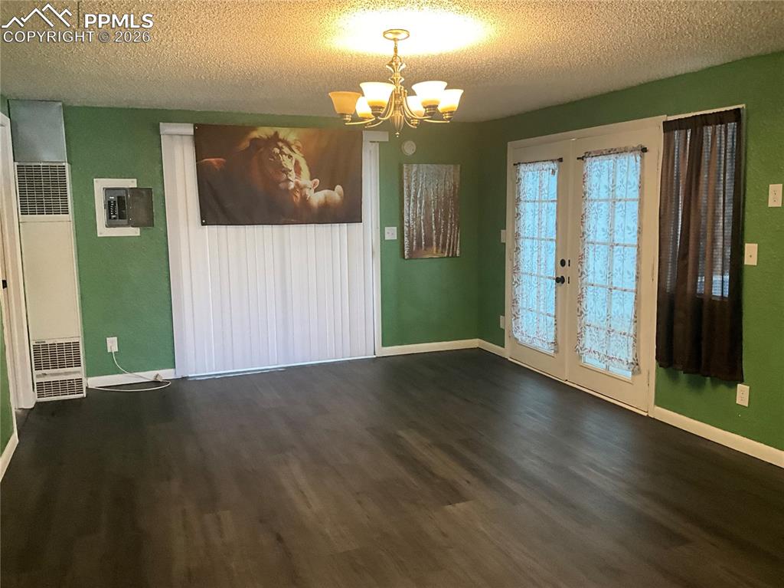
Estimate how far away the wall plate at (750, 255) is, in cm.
389.6
